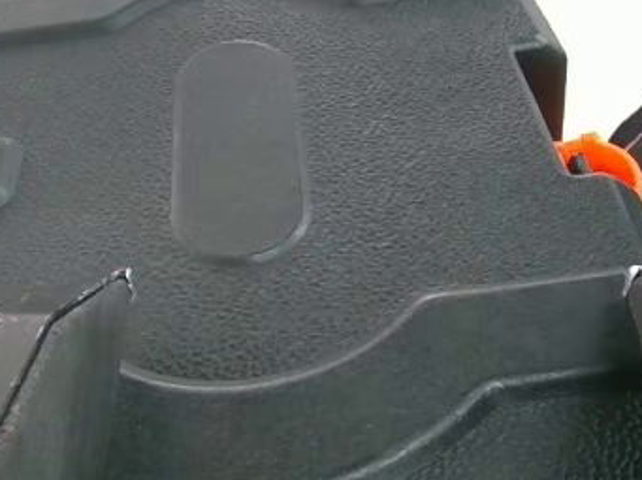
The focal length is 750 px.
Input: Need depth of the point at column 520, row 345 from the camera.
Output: 101 millimeters
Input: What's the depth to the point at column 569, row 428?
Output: 96 millimeters
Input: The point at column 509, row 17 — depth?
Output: 151 millimeters
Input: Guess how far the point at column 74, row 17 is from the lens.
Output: 161 millimeters
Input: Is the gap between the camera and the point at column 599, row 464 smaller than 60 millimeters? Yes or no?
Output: no
